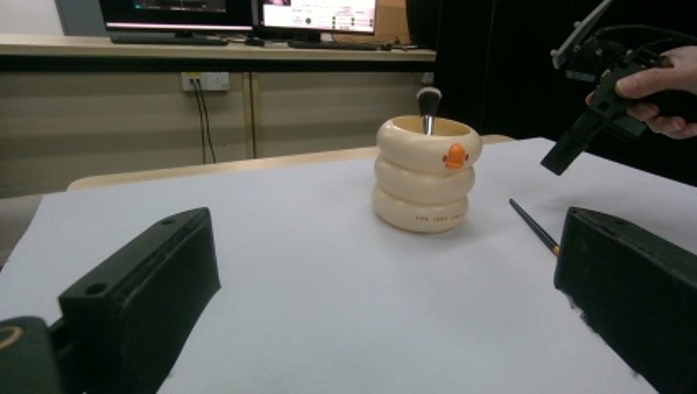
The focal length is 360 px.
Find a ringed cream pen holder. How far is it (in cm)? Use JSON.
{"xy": [424, 169], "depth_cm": 32.0}
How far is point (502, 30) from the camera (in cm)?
143.6
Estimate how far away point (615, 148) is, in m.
1.13
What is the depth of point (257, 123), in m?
1.56
